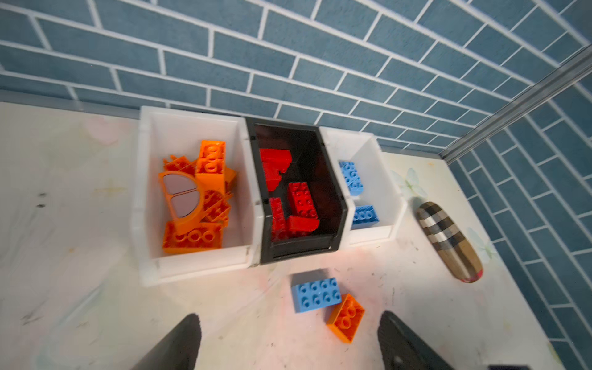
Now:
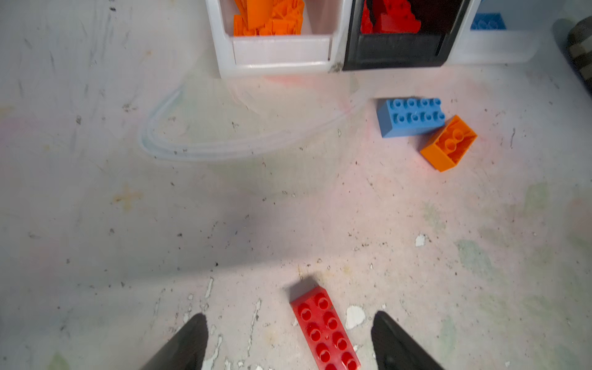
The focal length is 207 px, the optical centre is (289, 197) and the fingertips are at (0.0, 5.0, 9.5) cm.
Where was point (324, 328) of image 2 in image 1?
out of view
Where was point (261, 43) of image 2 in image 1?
[185, 259]
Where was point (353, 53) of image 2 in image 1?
[267, 255]
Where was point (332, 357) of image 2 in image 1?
out of view
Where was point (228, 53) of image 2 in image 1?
[152, 270]
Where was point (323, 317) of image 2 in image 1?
out of view
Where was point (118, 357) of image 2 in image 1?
out of view
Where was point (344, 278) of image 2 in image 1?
out of view
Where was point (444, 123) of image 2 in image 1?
[341, 300]
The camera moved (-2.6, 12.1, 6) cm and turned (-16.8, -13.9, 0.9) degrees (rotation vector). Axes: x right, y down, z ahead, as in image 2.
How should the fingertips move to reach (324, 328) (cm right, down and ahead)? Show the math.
In image 1: out of view, so can't triangulate
Estimated depth ≈ 16.8 cm
Right of the camera ≈ 2.9 cm
Down from the camera ≈ 9.9 cm
Offset = (right, down, depth) - fingertips = (2.9, 9.9, 16.8) - (0.0, 5.0, 9.5) = (2.9, 4.9, 7.3) cm
Is that point where the fingertips would close? no
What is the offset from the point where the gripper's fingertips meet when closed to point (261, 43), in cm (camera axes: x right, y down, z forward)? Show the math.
In image 1: (185, 259)
Lens distortion: small, but non-square pixels can throw off triangulation
Estimated depth ≈ 18.3 cm
Right of the camera ≈ -2.5 cm
Down from the camera ≈ -12.8 cm
Offset = (right, down, depth) - fingertips = (-2.5, -12.8, 18.3) - (0.0, 5.0, 9.5) = (-2.5, -17.8, 8.8) cm
Is that point where the fingertips would close? no
